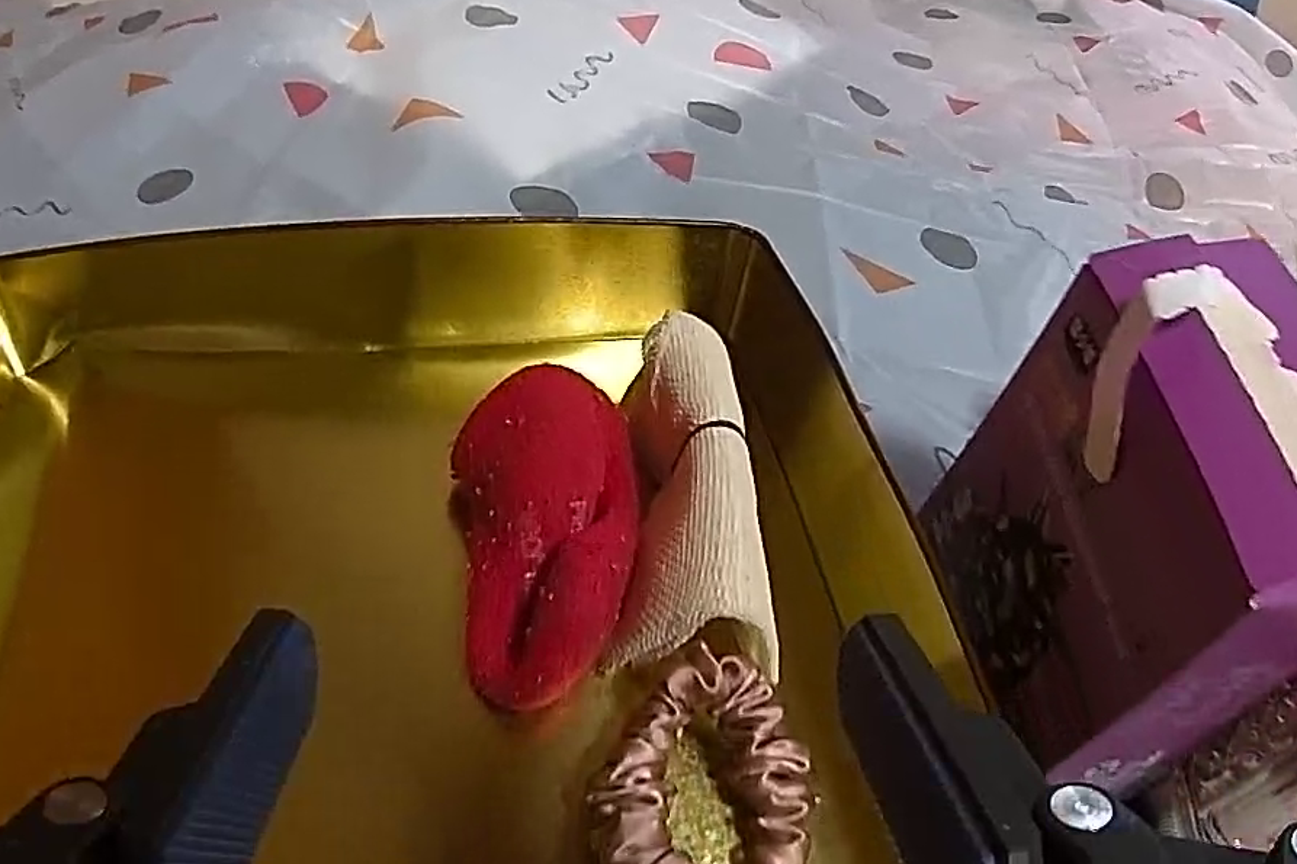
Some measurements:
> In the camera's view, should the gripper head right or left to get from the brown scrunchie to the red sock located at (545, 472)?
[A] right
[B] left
B
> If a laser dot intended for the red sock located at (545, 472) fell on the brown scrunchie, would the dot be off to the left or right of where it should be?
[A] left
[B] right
B
